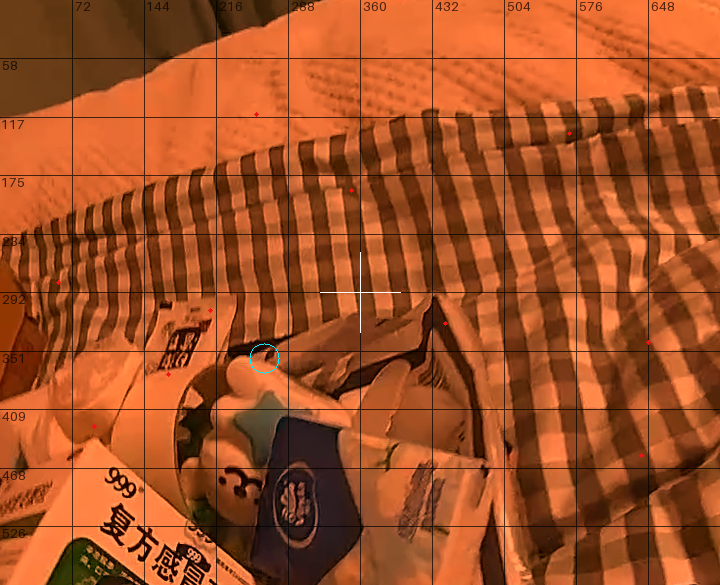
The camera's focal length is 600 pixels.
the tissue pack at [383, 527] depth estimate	6 inches.
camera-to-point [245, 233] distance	13 inches.
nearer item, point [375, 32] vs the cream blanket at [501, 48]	The cream blanket at [501, 48].
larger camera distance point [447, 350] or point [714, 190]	Point [714, 190].
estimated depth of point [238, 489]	8 inches.
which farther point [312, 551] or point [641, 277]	Point [641, 277].
